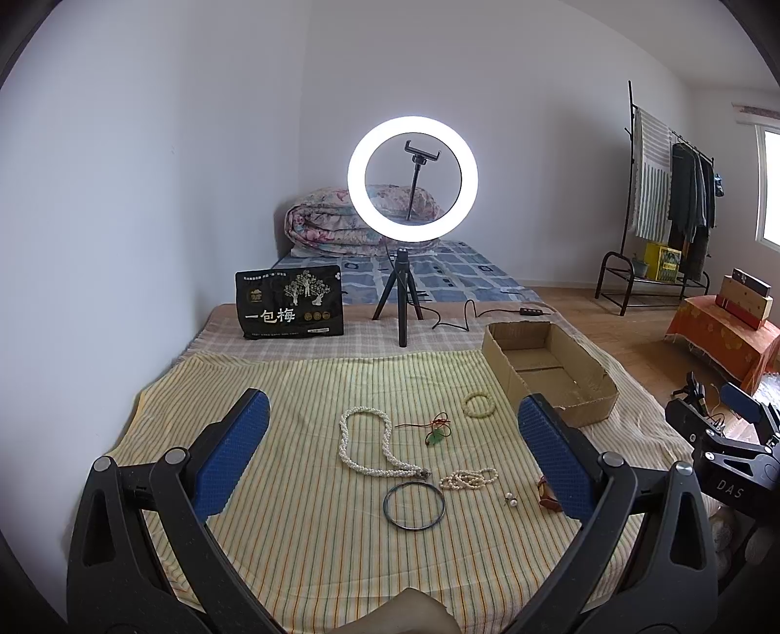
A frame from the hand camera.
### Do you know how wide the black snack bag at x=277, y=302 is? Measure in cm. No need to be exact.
15 centimetres

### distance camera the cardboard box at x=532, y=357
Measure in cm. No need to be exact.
56 centimetres

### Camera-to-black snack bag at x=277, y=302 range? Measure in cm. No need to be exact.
61 centimetres

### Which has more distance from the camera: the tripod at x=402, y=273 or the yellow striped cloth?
The tripod

